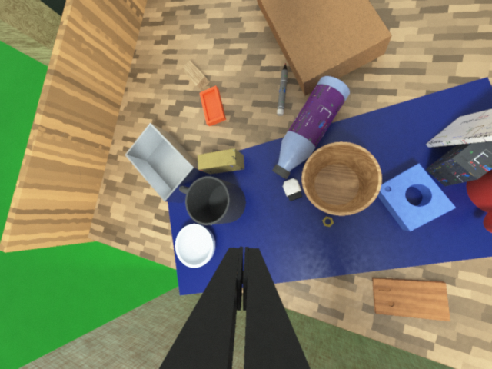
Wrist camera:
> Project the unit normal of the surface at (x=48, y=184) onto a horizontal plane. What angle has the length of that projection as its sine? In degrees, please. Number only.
90
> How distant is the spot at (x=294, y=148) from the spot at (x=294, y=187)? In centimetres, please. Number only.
7.1
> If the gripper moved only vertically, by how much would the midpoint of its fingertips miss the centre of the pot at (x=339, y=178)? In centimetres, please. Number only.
10.1
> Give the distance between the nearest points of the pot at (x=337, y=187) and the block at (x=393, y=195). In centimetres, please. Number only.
1.1
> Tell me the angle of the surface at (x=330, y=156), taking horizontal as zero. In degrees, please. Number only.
79
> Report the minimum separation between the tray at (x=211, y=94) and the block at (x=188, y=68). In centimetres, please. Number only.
1.3
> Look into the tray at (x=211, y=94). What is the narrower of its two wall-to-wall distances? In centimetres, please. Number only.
2.9
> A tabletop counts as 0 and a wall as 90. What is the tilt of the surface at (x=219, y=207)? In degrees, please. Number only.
0
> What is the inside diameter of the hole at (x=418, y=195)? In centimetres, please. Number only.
3.3
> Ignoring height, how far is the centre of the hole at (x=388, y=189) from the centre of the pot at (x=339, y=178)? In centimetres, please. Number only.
7.2
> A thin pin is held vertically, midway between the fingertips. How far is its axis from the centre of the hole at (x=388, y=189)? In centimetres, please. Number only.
15.2
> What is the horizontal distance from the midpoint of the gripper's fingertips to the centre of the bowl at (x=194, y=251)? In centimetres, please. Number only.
19.5
